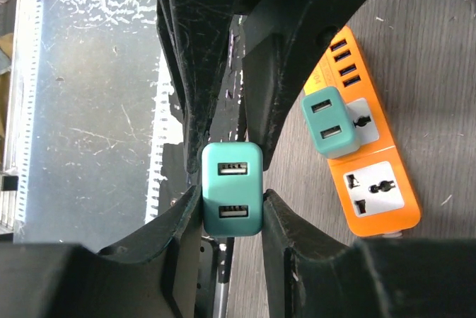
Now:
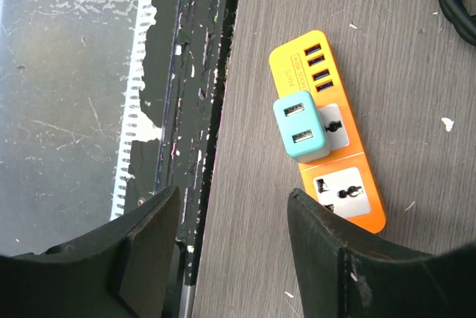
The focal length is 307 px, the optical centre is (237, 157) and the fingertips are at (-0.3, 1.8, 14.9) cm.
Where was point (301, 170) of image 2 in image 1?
[331, 166]
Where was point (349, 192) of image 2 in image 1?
[380, 187]
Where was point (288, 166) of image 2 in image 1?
[317, 163]
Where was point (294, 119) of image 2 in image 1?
[321, 115]
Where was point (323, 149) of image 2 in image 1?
[352, 144]
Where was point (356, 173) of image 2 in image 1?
[388, 168]
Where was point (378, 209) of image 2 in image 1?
[411, 204]
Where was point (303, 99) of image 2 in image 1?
[330, 95]
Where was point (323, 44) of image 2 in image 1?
[349, 39]
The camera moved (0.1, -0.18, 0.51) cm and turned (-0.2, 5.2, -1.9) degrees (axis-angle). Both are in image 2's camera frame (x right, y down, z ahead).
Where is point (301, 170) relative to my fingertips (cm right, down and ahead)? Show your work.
In image 1: (331, 166)
Lens distortion: small
Without the rotation = (331, 166) rotated by (0.2, -5.2, 1.9) degrees = (301, 167)
Shift in y = 167 − 170 = -3 px, too small to triangulate
Depth by eye ≈ 23.4 cm
Right of the camera = (x − centre x) × depth ÷ focal length = (301 − 237) × 23.4 ÷ 307 = 4.9 cm
Down from the camera = (y − centre y) × depth ÷ focal length = (170 − 157) × 23.4 ÷ 307 = 1.0 cm
Offset = (right, down, depth) − fingertips = (4.9, 1.0, 23.4) − (-0.3, 1.8, 14.9) = (5.2, -0.8, 8.5) cm
Between the fingers? no
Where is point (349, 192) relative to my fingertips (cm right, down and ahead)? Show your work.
In image 1: (380, 187)
Lens distortion: small
Without the rotation = (380, 187) rotated by (0.2, -5.2, 1.9) degrees = (346, 189)
Shift in x = 346 − 349 = -3 px, too small to triangulate
Depth by eye ≈ 21.7 cm
Right of the camera = (x − centre x) × depth ÷ focal length = (349 − 237) × 21.7 ÷ 307 = 7.9 cm
Down from the camera = (y − centre y) × depth ÷ focal length = (192 − 157) × 21.7 ÷ 307 = 2.5 cm
Offset = (right, down, depth) − fingertips = (7.9, 2.5, 21.7) − (-0.3, 1.8, 14.9) = (8.2, 0.7, 6.8) cm
Between the fingers? no
